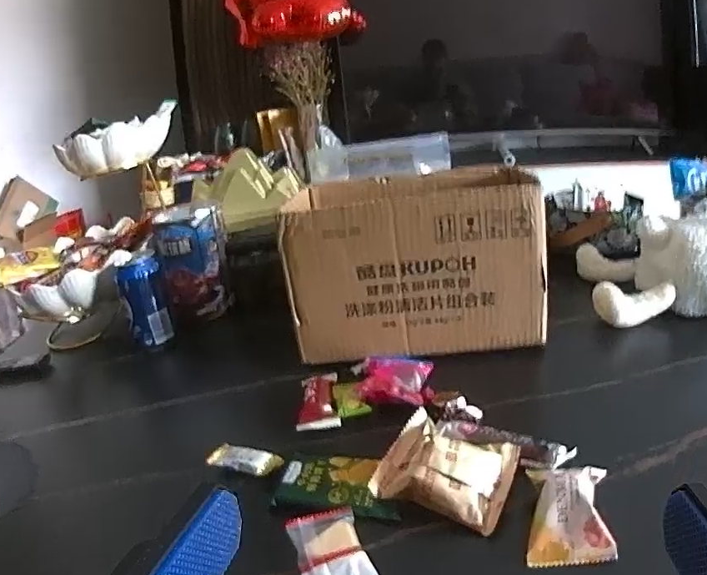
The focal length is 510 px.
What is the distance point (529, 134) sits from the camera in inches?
68.80

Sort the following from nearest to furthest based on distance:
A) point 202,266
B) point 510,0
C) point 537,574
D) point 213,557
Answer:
point 213,557
point 537,574
point 202,266
point 510,0

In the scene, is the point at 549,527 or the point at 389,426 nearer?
the point at 549,527

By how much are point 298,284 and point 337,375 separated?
92mm

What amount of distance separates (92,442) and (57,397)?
0.458 ft

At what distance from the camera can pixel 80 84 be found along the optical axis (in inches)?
105.43

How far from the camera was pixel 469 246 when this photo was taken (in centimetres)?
42.8

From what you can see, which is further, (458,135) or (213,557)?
(458,135)

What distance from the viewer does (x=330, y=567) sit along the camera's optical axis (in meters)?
0.27

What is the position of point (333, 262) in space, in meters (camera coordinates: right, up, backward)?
(-0.017, 0.022, -0.450)

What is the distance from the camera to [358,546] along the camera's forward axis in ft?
0.90

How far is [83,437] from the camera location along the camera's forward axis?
44.5 cm

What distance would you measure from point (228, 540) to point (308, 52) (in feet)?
6.01

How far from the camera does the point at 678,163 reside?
0.63 m

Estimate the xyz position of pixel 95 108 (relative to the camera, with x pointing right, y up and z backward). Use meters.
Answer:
(-1.679, 1.141, -2.843)

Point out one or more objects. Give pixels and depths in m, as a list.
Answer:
- blue can (143,300): 0.574 m
- pink packet (394,380): 0.406 m
- small gold-and-silver bar (245,458): 0.369 m
- dark green packet (327,483): 0.329 m
- remote (12,365): 0.609 m
- tan bag (458,479): 0.289 m

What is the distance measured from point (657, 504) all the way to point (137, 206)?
3.50 m

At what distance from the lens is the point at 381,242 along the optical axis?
1.436 ft
